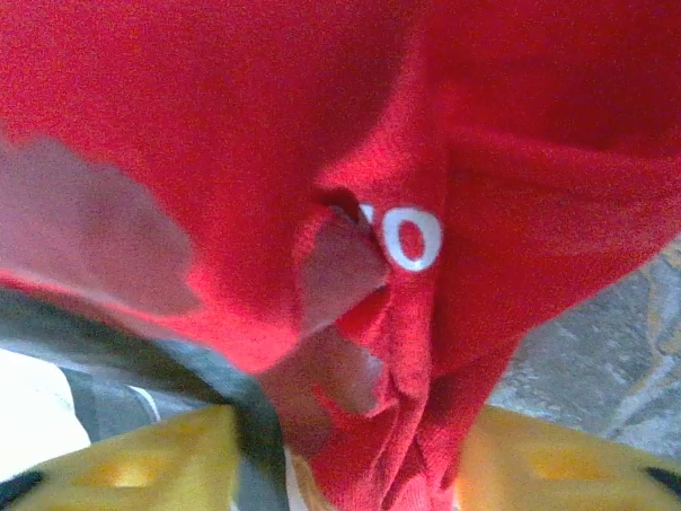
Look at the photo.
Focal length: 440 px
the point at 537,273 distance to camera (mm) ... 66
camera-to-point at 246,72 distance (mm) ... 60
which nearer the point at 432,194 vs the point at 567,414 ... point at 432,194
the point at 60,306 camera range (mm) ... 81
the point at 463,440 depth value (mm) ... 79
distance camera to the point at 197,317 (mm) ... 73
